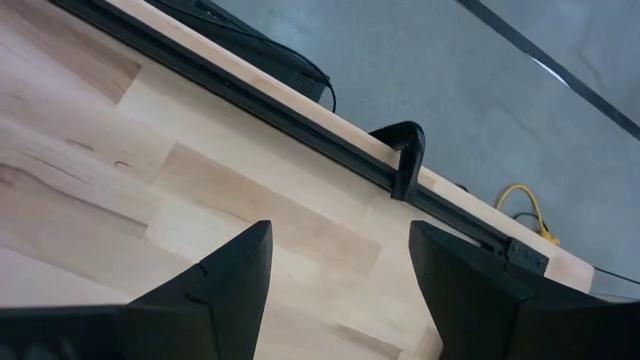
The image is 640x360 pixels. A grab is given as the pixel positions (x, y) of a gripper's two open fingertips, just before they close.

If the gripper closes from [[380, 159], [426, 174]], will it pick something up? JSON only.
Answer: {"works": true}

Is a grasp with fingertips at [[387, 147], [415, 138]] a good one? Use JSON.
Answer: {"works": true}

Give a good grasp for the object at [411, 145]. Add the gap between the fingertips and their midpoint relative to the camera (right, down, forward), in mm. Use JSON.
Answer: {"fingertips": [[382, 143], [425, 181]], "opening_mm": 59, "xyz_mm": [86, -15, 328]}

